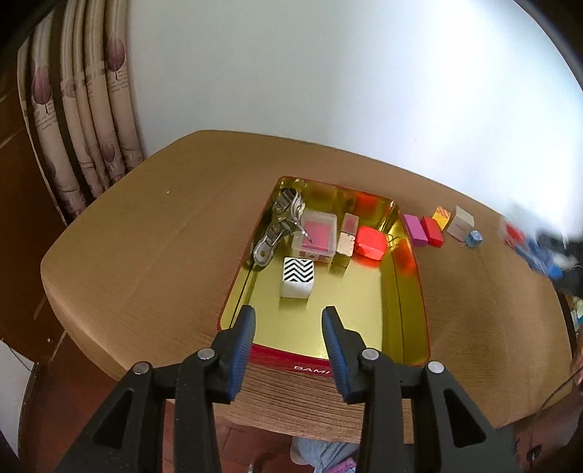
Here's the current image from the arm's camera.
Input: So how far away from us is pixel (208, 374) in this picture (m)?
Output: Around 0.067 meters.
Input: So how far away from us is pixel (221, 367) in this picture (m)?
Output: Around 0.070 meters.
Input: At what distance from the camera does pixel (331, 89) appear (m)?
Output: Around 0.465 meters.
